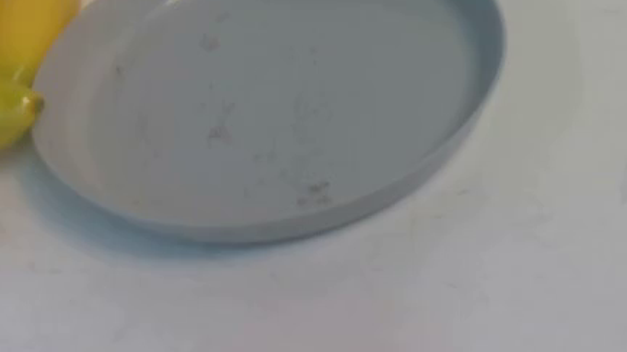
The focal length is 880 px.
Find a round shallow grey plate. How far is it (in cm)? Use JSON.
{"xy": [272, 81], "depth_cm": 36.4}
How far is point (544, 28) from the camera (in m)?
0.377
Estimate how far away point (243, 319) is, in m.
0.278
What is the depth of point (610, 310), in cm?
26.7
